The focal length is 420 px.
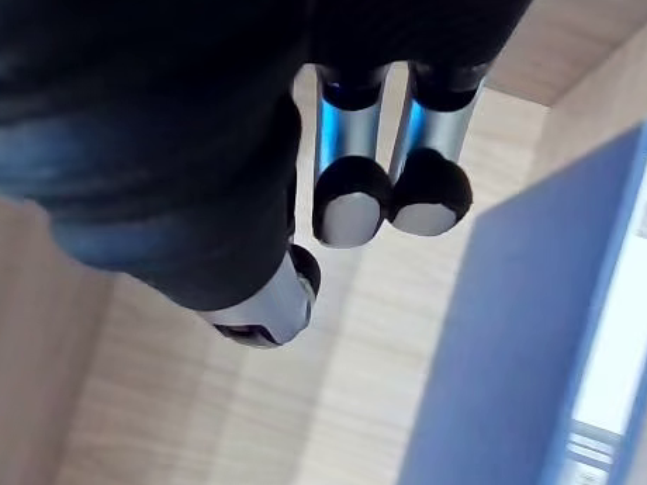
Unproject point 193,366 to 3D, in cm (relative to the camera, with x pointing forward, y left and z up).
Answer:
(42.9, 13.8, -13.1)

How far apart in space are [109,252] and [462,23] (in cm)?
7.3

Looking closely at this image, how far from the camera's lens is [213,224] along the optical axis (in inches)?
2.63

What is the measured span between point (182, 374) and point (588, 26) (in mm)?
475

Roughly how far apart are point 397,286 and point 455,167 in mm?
337

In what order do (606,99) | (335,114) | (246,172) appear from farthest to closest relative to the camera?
(606,99)
(335,114)
(246,172)

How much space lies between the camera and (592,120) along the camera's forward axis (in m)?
0.364

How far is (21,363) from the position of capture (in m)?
0.310

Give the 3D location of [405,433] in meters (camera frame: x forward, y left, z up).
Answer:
(0.437, -0.086, -0.200)

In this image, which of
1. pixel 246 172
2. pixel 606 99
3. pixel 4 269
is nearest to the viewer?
pixel 246 172

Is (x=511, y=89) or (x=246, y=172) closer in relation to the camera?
(x=246, y=172)

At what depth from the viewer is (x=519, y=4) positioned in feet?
0.270

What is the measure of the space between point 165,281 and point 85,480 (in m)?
0.468

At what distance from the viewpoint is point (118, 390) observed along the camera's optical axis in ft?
1.376

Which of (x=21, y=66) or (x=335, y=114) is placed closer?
(x=21, y=66)

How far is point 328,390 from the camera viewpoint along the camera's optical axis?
0.438 metres

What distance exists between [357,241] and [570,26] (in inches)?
13.60

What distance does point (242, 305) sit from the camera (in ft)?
0.305

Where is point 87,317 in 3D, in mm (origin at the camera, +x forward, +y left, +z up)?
(389, 230, -73)

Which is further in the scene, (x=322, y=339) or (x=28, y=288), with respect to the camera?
(x=322, y=339)

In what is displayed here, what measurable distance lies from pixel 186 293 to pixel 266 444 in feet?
1.310

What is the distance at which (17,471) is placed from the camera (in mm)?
329

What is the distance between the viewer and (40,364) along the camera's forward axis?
333 mm
